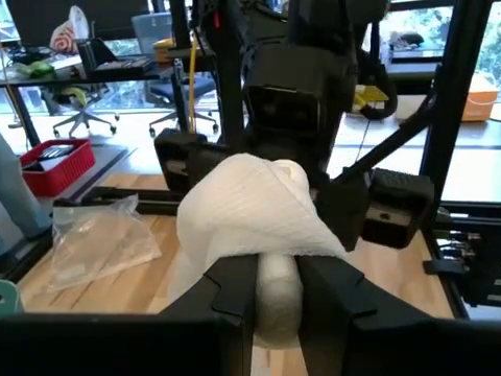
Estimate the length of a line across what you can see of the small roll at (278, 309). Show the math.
Physical span: about 2.4 cm
Edges: (277, 348), (280, 254)
Span in the image = sqrt((280 - 277)^2 + (348 - 254)^2) = 94 px
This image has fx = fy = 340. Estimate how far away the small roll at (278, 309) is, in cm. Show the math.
Distance from the camera = focal length * physical span / span in the image = 340 * 2.4 / 94 = 8.7 cm
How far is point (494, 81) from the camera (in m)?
2.795
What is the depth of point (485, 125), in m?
2.583
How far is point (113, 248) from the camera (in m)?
0.681
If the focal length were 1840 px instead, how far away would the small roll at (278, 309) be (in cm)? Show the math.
Distance from the camera = focal length * physical span / span in the image = 1840 * 2.4 / 94 = 47.0 cm
